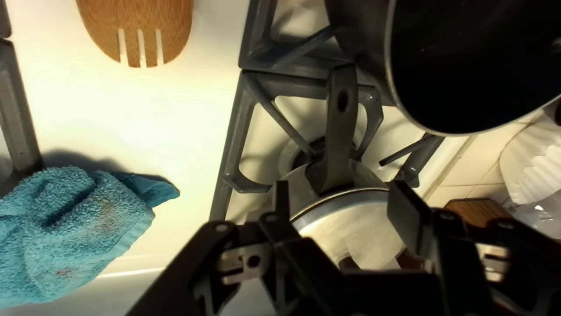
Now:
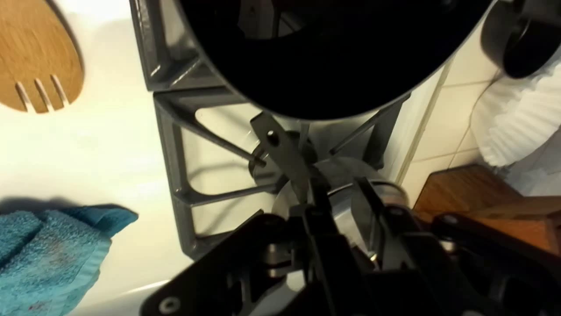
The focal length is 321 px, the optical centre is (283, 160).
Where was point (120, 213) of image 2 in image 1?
[165, 187]
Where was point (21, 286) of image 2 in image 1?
[61, 248]
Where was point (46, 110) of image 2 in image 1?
[138, 66]
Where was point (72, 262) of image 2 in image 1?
[114, 230]
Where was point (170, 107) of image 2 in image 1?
[256, 88]
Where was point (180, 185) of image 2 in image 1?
[232, 169]
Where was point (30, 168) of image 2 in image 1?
[95, 123]
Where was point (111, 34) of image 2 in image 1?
[228, 1]
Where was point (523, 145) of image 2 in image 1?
[540, 189]
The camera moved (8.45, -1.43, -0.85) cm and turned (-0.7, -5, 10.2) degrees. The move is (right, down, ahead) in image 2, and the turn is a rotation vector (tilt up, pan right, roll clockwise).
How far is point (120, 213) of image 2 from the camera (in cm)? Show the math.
Same point in image 1: (165, 187)
Lens distortion: small
With the camera's turn undone = (165, 187) rotated by (0.7, 5, -10.2) degrees = (202, 200)
Parallax in x = 202 - 120 = 82 px
Pixels from centre = 202 - 283 = -81 px
Depth = (focal length × move right - pixels from centre × move ahead) / parallax = (321 × 8.45 - (-81) × (-0.85)) / 82 = (2712.45 - 68.85) / 82 = 2643.6 / 82 = 32.2 cm
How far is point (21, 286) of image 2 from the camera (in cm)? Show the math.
Same point in image 1: (61, 248)
Lens distortion: small
With the camera's turn undone = (61, 248) rotated by (0.7, 5, -10.2) degrees = (118, 273)
Parallax in x = 118 - 21 = 97 px
Pixels from centre = 118 - 283 = -165 px
Depth = (focal length × move right - pixels from centre × move ahead) / parallax = (321 × 8.45 - (-165) × (-0.85)) / 97 = (2712.45 - 140.25) / 97 = 2572.2 / 97 = 26.5 cm
